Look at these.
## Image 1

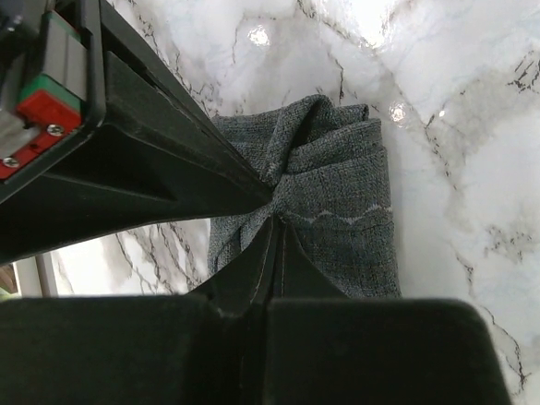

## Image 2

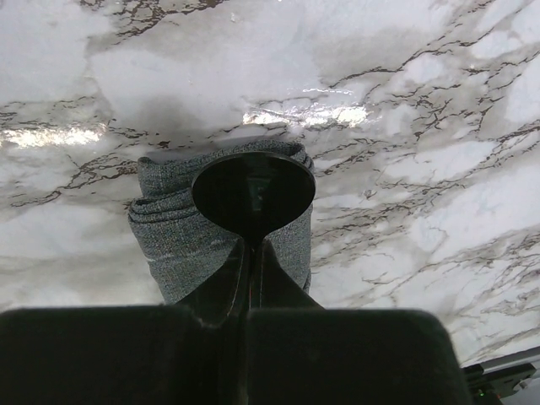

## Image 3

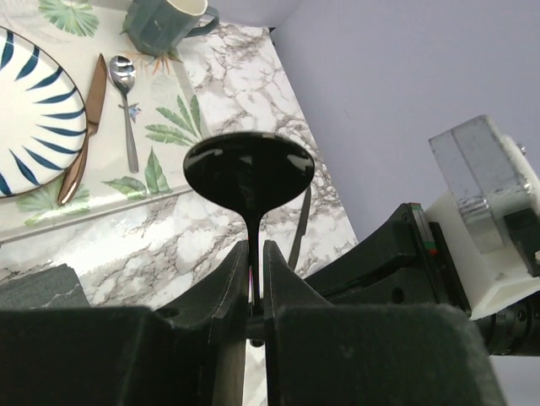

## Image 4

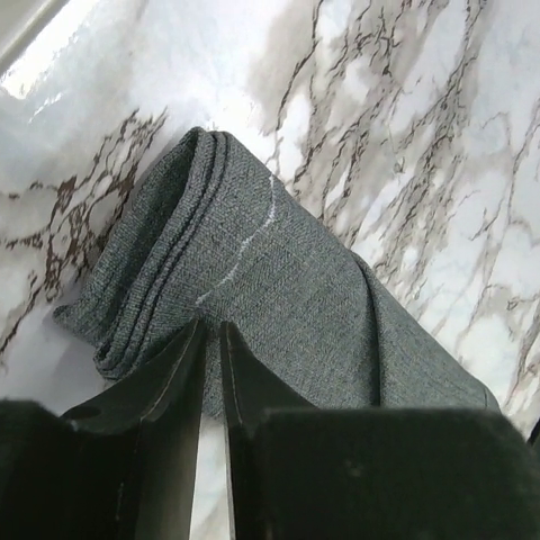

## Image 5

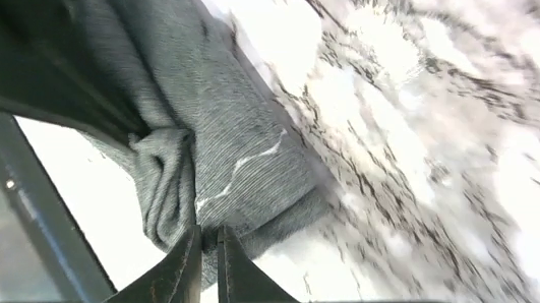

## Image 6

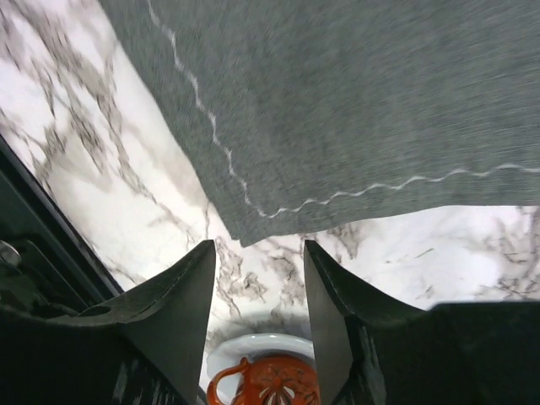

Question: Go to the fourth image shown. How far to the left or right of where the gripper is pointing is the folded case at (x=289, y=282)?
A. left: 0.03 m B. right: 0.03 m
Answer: B

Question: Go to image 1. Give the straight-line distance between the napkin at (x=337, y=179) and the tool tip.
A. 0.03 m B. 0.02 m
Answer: A

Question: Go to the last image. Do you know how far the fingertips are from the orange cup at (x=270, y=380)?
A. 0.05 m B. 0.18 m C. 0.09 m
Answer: B

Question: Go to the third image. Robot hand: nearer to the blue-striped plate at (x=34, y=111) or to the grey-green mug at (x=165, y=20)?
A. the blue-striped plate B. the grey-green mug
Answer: A

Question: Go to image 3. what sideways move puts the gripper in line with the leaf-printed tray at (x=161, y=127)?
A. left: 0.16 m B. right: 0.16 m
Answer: A

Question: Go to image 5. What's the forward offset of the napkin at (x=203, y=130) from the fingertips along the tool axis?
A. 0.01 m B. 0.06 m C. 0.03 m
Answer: C

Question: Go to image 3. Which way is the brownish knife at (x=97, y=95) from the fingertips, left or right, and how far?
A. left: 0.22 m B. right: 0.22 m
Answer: A

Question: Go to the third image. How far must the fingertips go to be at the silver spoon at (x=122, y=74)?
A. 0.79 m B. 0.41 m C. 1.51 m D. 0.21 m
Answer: B

